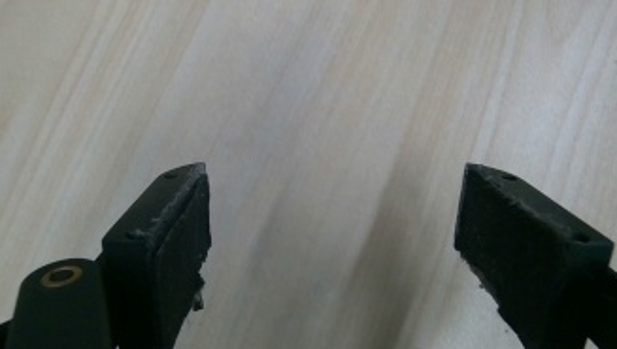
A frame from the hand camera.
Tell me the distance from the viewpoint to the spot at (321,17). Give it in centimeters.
Somewhere near 14.4 centimeters.
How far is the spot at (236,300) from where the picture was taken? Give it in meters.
The camera is 0.129 meters from the spot at (236,300).
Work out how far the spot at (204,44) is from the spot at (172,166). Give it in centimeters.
Roughly 4.5 centimeters in a straight line.
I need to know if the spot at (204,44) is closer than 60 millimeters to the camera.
no
